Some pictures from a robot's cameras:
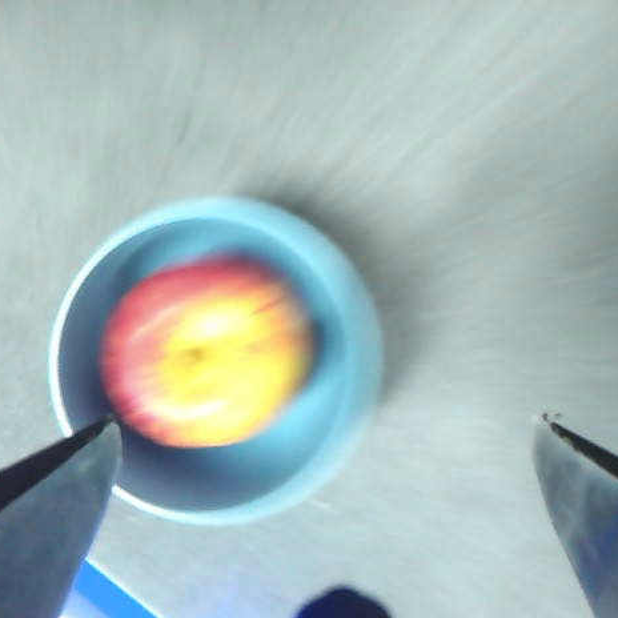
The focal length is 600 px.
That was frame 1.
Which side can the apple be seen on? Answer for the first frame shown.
left
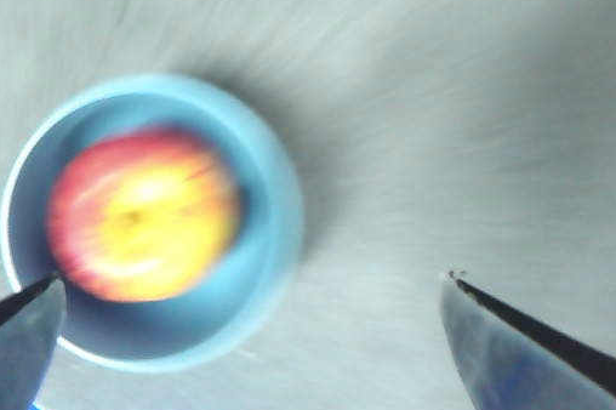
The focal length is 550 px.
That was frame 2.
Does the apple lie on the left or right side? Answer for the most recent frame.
left
